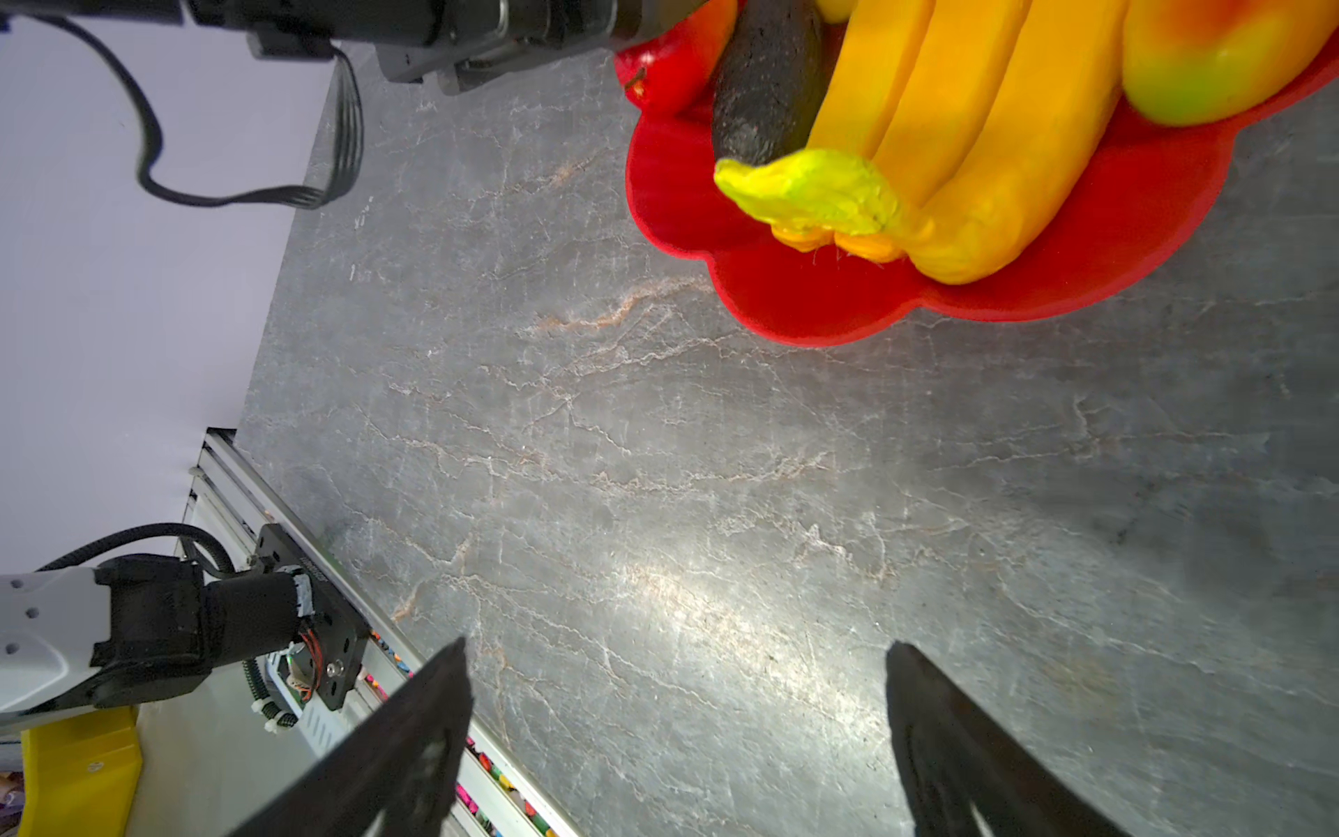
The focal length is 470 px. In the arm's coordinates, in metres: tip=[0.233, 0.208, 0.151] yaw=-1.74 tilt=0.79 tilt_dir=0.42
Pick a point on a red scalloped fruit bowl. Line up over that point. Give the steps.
Red scalloped fruit bowl: at (834, 304)
Spot straight below the gripper: (821, 566)
Error right in the picture ≈ 0.021 m
Error up in the picture ≈ 0.099 m
Picture right, in the arm's axes = (cos(yaw), sin(yaw)) = (cos(-1.74), sin(-1.74)) = (-0.168, -0.986)
Picture up, in the arm's axes = (-sin(yaw), cos(yaw)) = (0.986, -0.168)
Move = error right · picture right + error up · picture up = 0.021 · (-0.168, -0.986) + 0.099 · (0.986, -0.168) = (0.094, -0.037) m
Target = tip + move = (0.233, 0.208) + (0.094, -0.037) = (0.327, 0.171) m
Distance to move = √(0.094² + (-0.037)²) = 0.101 m
Lined up already (within 0.02 m)? 0.101 ≥ 0.02, so no
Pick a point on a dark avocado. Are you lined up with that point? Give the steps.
Dark avocado: at (761, 88)
Spot straight below the gripper: (821, 566)
Error right in the picture ≈ -0.002 m
Error up in the picture ≈ 0.191 m
Picture right, in the arm's axes = (cos(yaw), sin(yaw)) = (cos(-1.74), sin(-1.74)) = (-0.168, -0.986)
Picture up, in the arm's axes = (-sin(yaw), cos(yaw)) = (0.986, -0.168)
Move = error right · picture right + error up · picture up = -0.002 · (-0.168, -0.986) + 0.191 · (0.986, -0.168) = (0.189, -0.030) m
Target = tip + move = (0.233, 0.208) + (0.189, -0.030) = (0.422, 0.178) m
Distance to move = √(0.189² + (-0.030)²) = 0.191 m
Lined up (within 0.02 m)? 0.191 ≥ 0.02, so no
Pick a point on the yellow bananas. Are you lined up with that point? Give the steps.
Yellow bananas: at (978, 145)
Spot straight below the gripper: (821, 566)
Error right in the picture ≈ 0.073 m
Error up in the picture ≈ 0.146 m
Picture right, in the arm's axes = (cos(yaw), sin(yaw)) = (cos(-1.74), sin(-1.74)) = (-0.168, -0.986)
Picture up, in the arm's axes = (-sin(yaw), cos(yaw)) = (0.986, -0.168)
Move = error right · picture right + error up · picture up = 0.073 · (-0.168, -0.986) + 0.146 · (0.986, -0.168) = (0.132, -0.097) m
Target = tip + move = (0.233, 0.208) + (0.132, -0.097) = (0.365, 0.111) m
Distance to move = √(0.132² + (-0.097)²) = 0.164 m
Lined up (within 0.02 m)? 0.164 ≥ 0.02, so no
